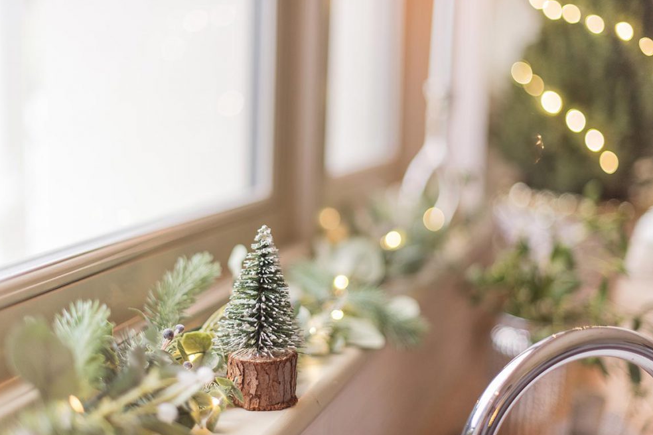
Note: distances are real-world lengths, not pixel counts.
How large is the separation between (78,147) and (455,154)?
3.11ft

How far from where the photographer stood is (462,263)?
1.14m

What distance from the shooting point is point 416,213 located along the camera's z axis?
1108 mm

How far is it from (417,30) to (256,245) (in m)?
0.99

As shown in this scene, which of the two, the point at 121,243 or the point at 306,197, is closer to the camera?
the point at 121,243

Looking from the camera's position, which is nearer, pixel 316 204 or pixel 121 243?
pixel 121 243

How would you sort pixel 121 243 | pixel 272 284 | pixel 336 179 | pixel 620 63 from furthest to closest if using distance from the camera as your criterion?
pixel 336 179
pixel 620 63
pixel 121 243
pixel 272 284

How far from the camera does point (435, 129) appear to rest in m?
1.29

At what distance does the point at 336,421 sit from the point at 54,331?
27 cm

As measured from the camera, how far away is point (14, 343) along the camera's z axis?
15.6 inches

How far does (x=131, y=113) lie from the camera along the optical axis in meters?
0.68

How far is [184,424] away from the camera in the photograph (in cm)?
47

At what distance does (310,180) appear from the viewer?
100 centimetres

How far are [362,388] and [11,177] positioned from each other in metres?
0.40

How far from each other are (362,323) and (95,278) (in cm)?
29

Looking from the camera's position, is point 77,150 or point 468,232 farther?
point 468,232

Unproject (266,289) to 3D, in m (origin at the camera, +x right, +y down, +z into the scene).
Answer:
(-0.05, 0.06, 0.54)

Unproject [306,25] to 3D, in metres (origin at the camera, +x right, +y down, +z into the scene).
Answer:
(-0.03, -0.27, 0.96)

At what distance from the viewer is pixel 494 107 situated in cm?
135

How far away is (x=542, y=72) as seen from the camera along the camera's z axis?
116cm

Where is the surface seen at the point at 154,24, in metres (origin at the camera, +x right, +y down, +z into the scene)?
(-0.18, -0.20, 0.71)

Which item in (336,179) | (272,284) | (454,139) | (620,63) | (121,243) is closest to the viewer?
(272,284)

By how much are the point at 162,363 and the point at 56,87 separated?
0.90ft
